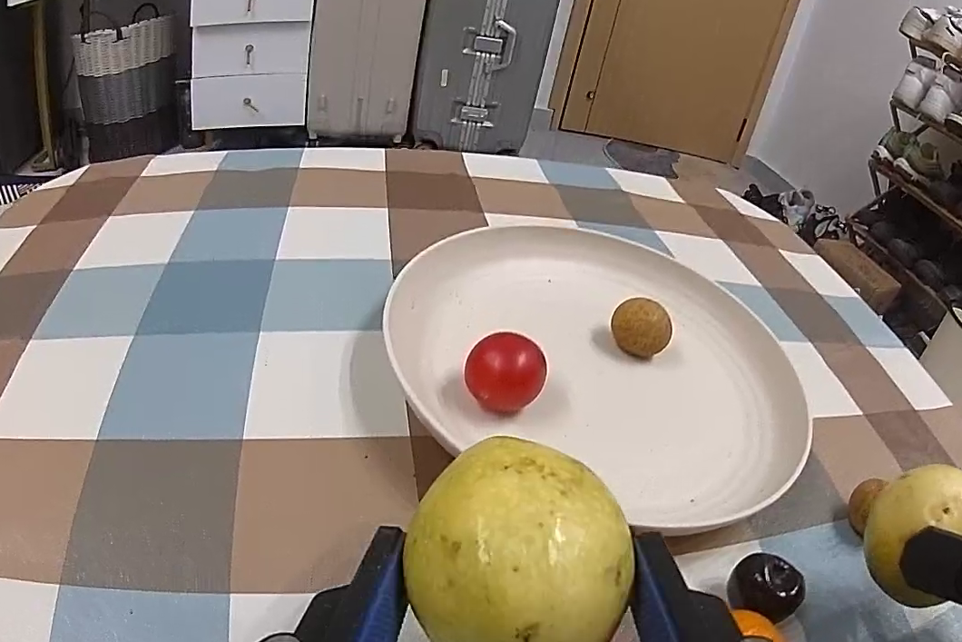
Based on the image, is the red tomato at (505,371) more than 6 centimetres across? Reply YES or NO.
NO
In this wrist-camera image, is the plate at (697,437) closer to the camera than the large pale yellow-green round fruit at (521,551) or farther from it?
Farther
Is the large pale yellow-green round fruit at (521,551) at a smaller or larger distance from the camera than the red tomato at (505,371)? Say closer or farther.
Closer
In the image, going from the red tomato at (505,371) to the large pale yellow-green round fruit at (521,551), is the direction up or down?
Down
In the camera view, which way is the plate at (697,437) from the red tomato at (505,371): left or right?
Right
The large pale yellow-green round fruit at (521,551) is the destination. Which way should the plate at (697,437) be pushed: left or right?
Left
